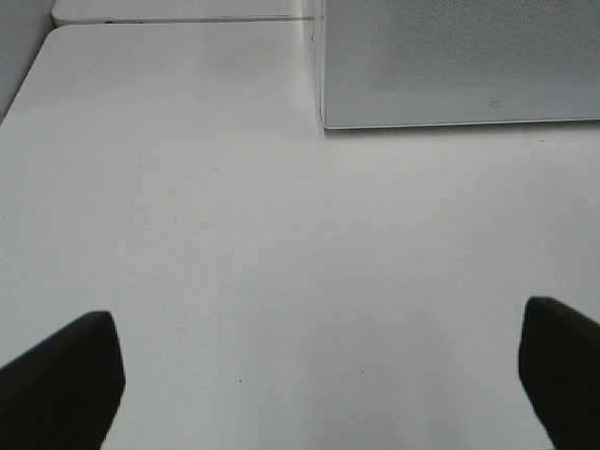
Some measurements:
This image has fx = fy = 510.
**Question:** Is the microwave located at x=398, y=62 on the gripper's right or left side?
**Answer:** right

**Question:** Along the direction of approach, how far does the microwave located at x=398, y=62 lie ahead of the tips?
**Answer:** roughly 40.8 cm

